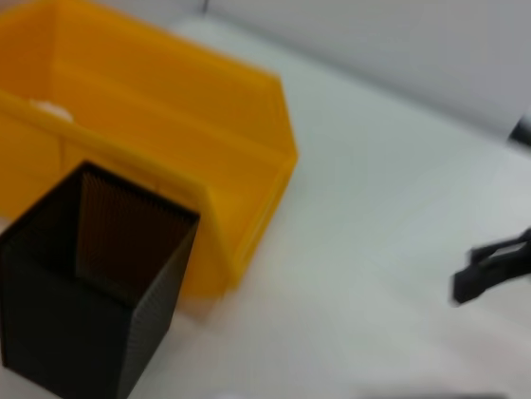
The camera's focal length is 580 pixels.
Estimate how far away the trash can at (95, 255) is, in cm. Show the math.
True span ≈ 12.9 cm
Edge pixels: (35, 382), (130, 182)
Apparent span = √((130 − 35)² + (382 − 182)²) = 221 px
Distance = focal length × true span ÷ apparent span = 580 × 12.9 ÷ 221 = 33.9 cm
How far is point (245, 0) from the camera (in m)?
0.744
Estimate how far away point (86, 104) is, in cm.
48.7
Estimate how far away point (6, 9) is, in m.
0.420
